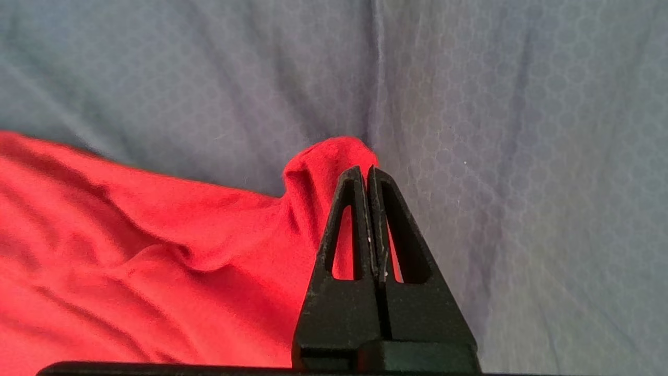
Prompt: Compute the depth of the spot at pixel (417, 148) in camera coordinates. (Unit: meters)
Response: I'd estimate 0.145 metres.

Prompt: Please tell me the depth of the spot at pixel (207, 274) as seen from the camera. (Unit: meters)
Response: The spot at pixel (207, 274) sits about 0.152 metres away.

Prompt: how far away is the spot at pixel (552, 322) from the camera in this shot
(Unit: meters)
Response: Somewhere near 0.147 metres.

